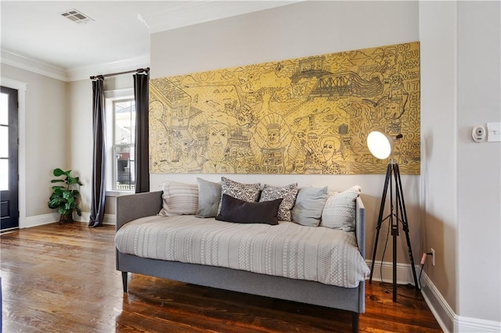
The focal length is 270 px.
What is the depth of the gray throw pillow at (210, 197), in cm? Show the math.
Endpoints: (209, 180), (208, 218)
True size ≈ 37.5 cm
Size in pixels = √((209 - 208)² + (218 - 180)²) = 38 px
Depth = focal length × true size / size in pixels = 270 × 37.5 / 38 = 266.4 cm
